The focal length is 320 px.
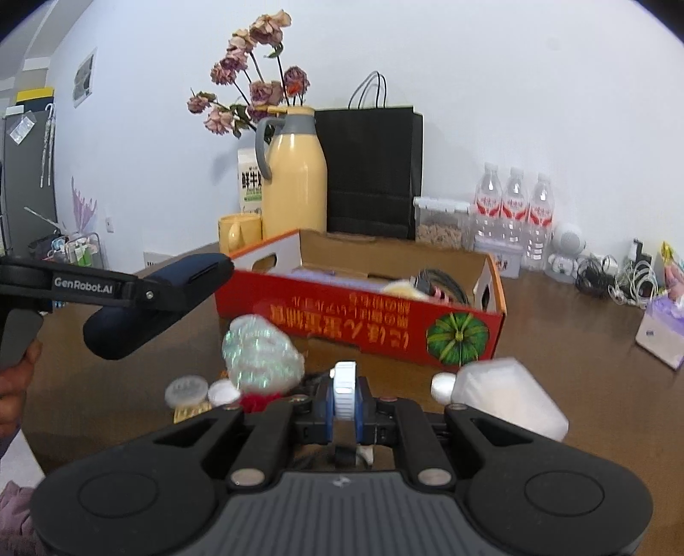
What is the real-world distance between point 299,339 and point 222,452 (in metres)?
0.274

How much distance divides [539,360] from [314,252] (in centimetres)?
39.7

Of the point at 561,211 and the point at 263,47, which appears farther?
the point at 263,47

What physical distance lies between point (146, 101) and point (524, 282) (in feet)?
5.017

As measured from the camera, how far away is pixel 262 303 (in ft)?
1.135

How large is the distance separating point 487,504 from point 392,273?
48.3 cm

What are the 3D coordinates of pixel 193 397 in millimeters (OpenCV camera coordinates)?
(-124, 73, 237)

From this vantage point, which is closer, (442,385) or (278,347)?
(278,347)

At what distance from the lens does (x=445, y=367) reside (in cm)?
29.7

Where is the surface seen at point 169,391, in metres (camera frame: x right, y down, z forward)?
(-0.150, 0.071, 0.240)

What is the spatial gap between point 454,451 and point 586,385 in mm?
307

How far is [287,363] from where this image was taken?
0.240m

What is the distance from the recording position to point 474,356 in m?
0.280

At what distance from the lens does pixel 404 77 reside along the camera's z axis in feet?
1.999

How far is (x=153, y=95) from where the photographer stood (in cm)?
93.1

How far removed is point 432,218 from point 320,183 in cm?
23.7

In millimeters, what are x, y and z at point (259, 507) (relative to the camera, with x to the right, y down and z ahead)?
(-14, 34, 46)

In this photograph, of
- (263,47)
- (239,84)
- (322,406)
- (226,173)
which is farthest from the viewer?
(226,173)

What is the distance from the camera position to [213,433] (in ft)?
0.233

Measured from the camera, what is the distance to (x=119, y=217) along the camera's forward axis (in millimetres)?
1295

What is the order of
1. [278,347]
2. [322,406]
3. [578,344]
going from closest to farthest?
1. [322,406]
2. [278,347]
3. [578,344]

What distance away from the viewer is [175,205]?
1085mm
